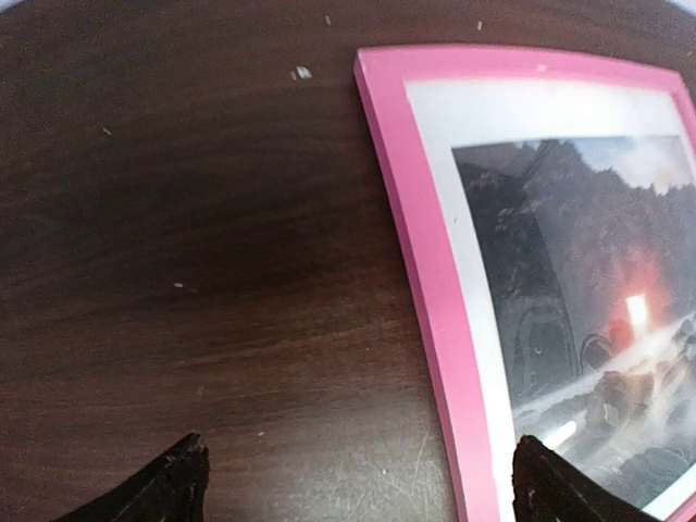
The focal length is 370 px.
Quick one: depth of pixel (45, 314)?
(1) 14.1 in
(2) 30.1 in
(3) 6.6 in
3
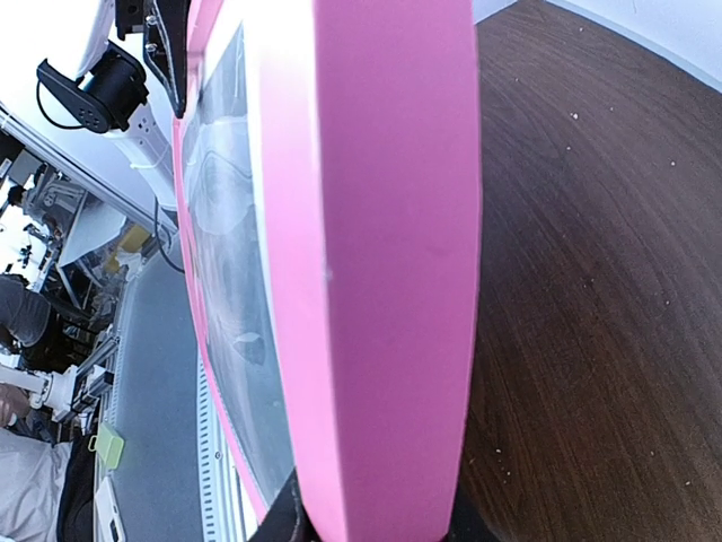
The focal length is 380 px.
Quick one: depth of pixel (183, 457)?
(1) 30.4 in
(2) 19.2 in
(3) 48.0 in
2
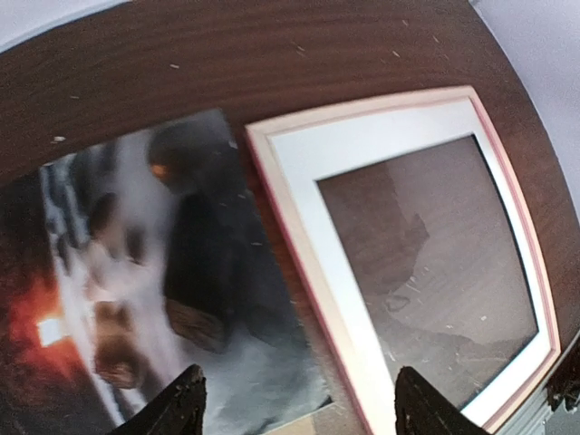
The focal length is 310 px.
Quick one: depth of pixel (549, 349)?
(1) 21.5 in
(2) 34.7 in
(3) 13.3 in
3
